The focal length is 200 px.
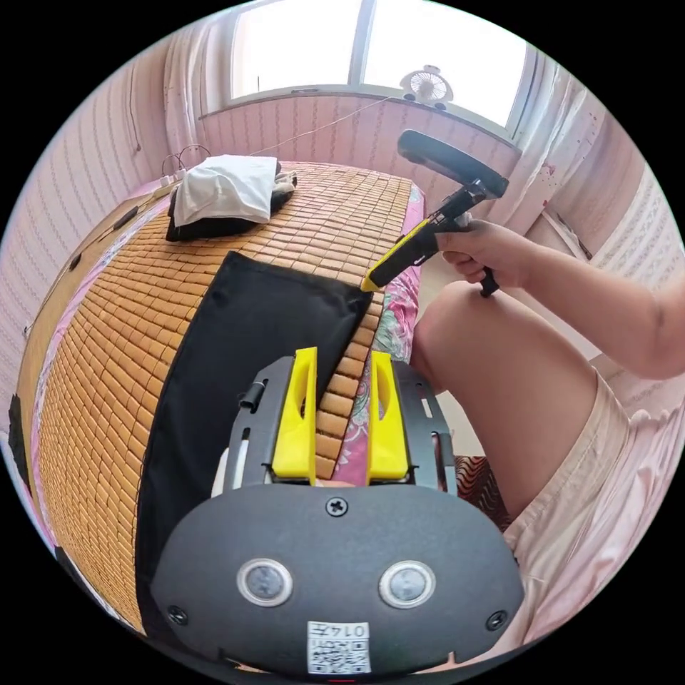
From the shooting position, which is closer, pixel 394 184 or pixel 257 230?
pixel 257 230

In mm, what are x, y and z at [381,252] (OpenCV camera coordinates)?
(83, -216, 416)

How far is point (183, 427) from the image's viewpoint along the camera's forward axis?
0.224 metres

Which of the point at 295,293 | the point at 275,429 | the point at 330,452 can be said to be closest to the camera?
the point at 275,429

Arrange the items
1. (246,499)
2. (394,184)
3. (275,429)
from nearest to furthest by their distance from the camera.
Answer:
(246,499)
(275,429)
(394,184)

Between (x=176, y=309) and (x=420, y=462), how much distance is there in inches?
18.16

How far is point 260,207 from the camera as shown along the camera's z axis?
15.99 inches

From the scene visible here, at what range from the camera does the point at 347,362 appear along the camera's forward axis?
29.6cm

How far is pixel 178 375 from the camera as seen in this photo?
0.257 metres

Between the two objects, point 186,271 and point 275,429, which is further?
point 186,271

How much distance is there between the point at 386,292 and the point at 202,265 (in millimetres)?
417

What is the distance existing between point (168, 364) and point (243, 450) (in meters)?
0.333

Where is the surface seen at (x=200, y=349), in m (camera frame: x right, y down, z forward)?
(-0.237, -0.001, 0.281)

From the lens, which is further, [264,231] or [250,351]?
[264,231]

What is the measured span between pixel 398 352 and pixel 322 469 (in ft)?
0.721

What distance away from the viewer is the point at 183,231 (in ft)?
1.271

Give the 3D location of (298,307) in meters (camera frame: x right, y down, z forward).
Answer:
(-0.076, -0.071, 0.326)

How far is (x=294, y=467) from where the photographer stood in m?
0.060

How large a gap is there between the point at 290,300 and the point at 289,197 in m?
0.420

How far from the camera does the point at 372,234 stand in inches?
17.65

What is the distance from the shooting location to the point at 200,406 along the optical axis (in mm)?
241

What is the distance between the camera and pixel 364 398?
281 mm

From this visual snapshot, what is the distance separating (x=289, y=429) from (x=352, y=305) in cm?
28.5
